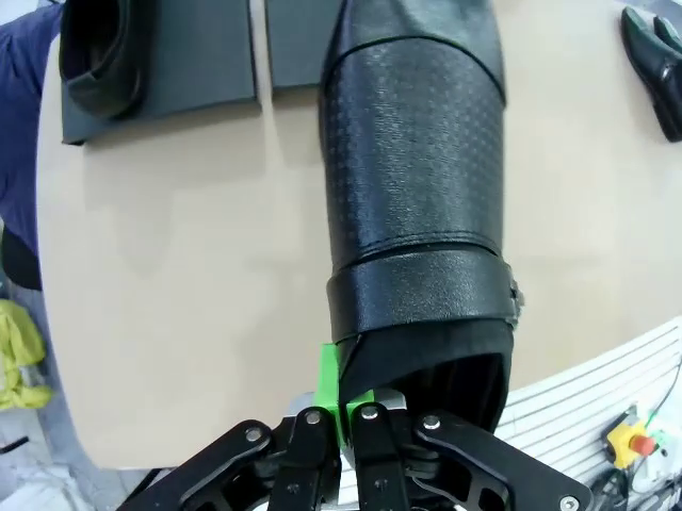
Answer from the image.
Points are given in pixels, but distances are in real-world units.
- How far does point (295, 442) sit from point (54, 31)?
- 871 mm.
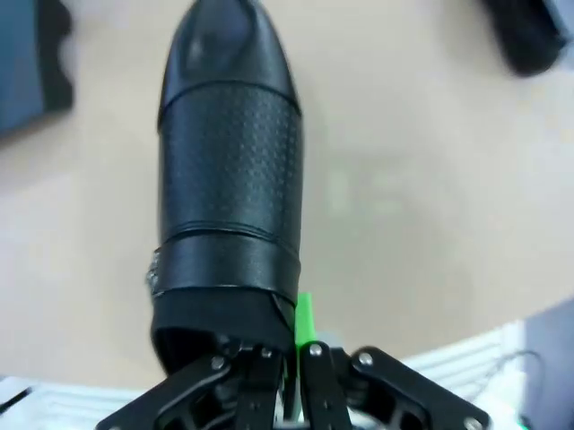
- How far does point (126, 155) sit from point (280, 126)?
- 267 mm.
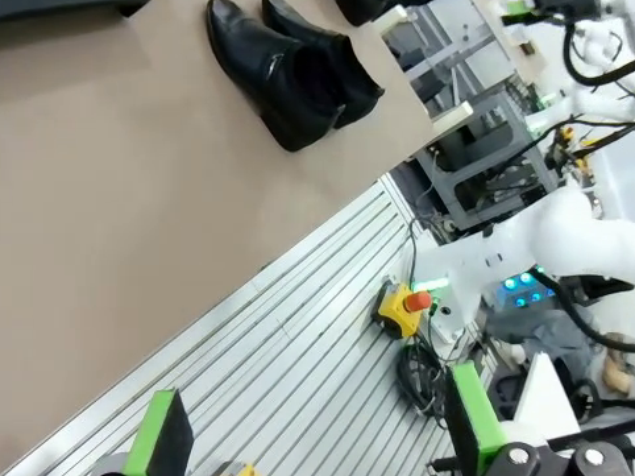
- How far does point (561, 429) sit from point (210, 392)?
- 1056 mm.
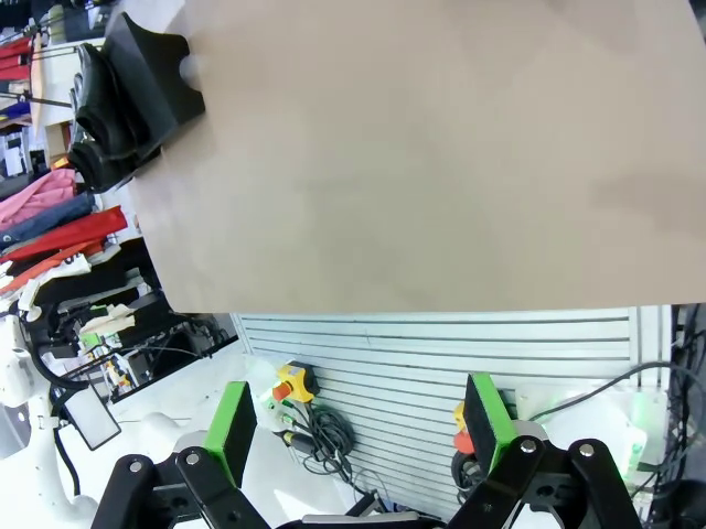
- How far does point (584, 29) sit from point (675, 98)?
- 94 mm.
